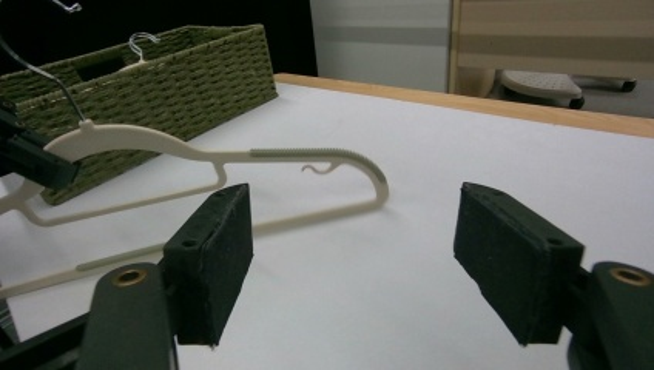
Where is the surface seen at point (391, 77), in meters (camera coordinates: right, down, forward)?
(0.322, -0.533, 1.647)

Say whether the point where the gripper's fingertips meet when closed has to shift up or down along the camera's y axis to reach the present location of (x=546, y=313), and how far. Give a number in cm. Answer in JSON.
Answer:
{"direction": "down", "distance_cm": 1.8}

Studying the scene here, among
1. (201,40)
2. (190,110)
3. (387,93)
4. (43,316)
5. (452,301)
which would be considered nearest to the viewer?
(452,301)

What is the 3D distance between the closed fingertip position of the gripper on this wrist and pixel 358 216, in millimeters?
196

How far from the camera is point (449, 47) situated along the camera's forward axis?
55.10 inches

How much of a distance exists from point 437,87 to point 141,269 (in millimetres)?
1611

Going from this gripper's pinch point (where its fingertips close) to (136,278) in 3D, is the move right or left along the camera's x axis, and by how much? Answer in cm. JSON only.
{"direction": "left", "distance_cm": 4.8}

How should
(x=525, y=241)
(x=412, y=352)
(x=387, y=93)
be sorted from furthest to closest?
(x=387, y=93)
(x=412, y=352)
(x=525, y=241)

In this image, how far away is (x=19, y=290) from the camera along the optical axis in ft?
0.939

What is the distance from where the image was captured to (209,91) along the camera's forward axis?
500mm

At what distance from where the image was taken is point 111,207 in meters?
0.366

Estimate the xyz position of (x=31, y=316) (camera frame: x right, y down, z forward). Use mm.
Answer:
(-232, 104, 263)

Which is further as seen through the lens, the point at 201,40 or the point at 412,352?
the point at 201,40

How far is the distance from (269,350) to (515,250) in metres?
0.182

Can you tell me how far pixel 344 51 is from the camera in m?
1.743

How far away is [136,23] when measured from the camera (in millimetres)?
1041

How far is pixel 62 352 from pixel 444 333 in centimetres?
19.7

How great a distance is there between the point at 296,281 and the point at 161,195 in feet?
0.732

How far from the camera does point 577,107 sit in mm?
1565

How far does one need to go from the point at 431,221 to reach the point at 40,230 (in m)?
0.406

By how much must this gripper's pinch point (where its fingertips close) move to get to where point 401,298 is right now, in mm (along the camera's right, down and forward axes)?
(43, 69, 117)

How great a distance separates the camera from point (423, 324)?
21.1 centimetres

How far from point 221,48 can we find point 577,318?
532mm

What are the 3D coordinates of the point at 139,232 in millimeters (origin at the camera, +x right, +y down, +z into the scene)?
(-186, 46, 333)

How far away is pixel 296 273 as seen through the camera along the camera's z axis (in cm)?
26.1

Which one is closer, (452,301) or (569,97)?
(452,301)

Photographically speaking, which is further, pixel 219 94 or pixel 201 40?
pixel 201 40
